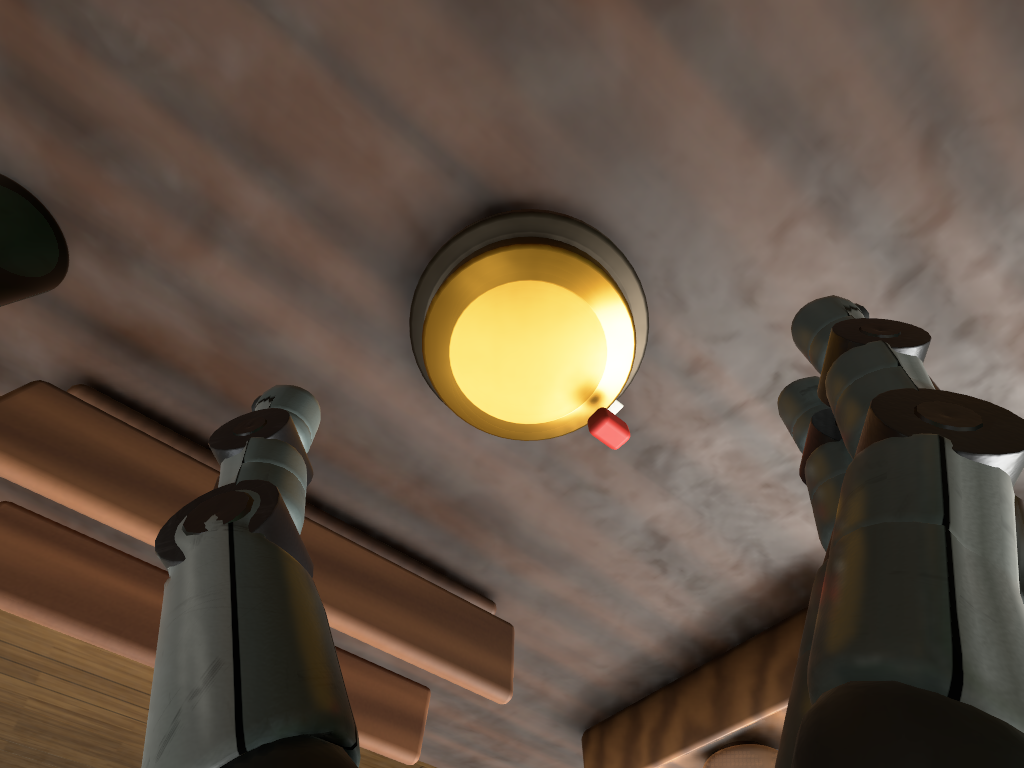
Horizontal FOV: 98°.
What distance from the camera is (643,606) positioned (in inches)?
13.30

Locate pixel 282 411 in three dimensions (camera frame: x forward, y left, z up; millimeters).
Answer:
(114, 59, -7)

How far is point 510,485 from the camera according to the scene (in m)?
0.286

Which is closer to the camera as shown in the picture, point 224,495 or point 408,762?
point 224,495

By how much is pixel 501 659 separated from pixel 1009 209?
344mm

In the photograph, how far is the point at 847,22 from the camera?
171 millimetres

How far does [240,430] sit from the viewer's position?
10.7 centimetres

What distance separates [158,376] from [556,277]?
0.235 metres

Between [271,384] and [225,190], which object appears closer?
[225,190]

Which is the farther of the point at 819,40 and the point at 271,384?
the point at 271,384

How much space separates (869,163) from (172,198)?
0.314 metres

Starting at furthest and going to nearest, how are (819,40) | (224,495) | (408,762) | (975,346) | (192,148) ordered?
(408,762) → (975,346) → (192,148) → (819,40) → (224,495)

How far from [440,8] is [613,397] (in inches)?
6.92

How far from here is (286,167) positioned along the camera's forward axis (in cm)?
20.2

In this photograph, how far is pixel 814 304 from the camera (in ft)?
0.366

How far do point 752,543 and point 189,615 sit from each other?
0.328 meters

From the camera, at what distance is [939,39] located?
0.568 feet

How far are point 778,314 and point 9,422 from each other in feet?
1.186

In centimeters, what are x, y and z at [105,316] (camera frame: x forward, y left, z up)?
(23.9, 21.7, 3.6)

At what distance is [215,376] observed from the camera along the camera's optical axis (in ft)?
0.835

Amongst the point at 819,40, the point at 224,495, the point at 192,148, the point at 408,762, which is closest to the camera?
the point at 224,495

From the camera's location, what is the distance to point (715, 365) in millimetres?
242

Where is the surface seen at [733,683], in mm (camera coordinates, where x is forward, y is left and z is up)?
(339, -168, -227)
